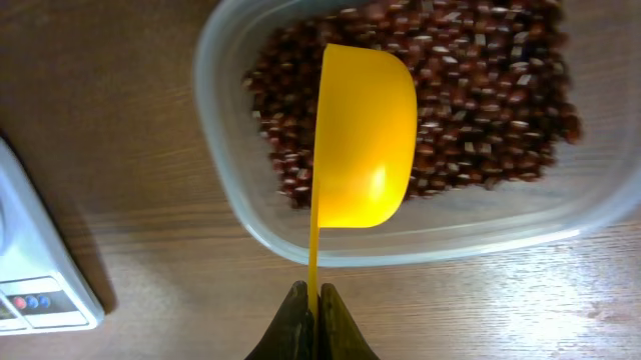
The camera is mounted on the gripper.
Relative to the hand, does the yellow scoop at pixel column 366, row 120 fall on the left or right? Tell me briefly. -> Confirmed: right.
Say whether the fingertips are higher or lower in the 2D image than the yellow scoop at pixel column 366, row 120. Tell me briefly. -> In the 2D image, the fingertips appear lower than the yellow scoop at pixel column 366, row 120.
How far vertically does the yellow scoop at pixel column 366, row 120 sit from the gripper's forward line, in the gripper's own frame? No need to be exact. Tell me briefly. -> Jog 5 centimetres up.
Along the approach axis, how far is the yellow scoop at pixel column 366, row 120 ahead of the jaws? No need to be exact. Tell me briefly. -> Roughly 3 centimetres ahead of the tips.
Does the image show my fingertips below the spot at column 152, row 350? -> No.
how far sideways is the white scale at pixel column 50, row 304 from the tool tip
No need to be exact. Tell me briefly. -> That's 23 centimetres to the left.
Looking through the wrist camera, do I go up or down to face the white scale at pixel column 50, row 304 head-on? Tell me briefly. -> Down, toward the white scale at pixel column 50, row 304.
